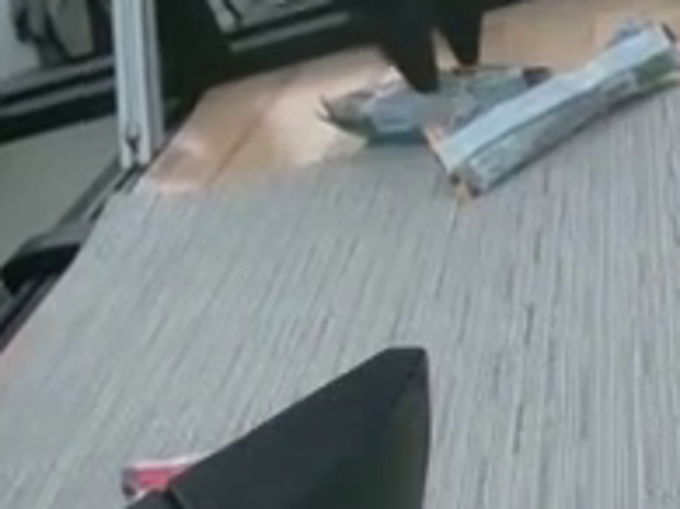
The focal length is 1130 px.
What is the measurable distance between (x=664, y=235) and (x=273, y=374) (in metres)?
0.158

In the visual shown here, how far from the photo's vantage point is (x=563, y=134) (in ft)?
1.711

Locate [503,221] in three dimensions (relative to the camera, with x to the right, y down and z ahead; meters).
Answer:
(0.071, -0.014, 0.481)

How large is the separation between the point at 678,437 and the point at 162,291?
28.9 cm

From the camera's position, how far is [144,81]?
29.34 inches

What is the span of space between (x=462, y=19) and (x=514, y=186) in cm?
11.3

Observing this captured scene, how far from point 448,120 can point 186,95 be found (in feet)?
0.928

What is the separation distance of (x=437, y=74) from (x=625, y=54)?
0.319 ft

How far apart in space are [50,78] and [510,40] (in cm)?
37.0

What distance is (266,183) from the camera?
24.32 inches

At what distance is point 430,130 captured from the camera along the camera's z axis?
1.834ft

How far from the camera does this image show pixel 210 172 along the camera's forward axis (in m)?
0.665

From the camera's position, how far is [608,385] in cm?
35.9

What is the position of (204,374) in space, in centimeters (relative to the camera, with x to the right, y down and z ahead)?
(-5.0, 4.7, 47.0)

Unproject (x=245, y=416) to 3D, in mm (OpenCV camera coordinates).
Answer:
(-31, 58, 430)

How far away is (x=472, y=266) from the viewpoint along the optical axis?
0.457 metres

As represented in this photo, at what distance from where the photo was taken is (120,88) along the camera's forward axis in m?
0.747

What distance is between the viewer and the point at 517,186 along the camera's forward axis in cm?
50.1
